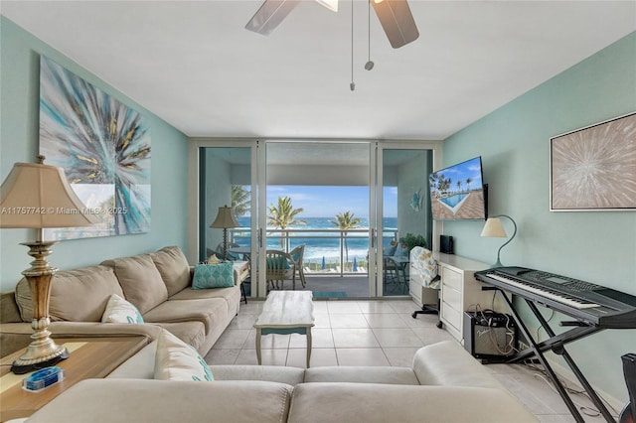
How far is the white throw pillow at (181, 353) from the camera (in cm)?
107.2
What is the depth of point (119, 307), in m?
1.945
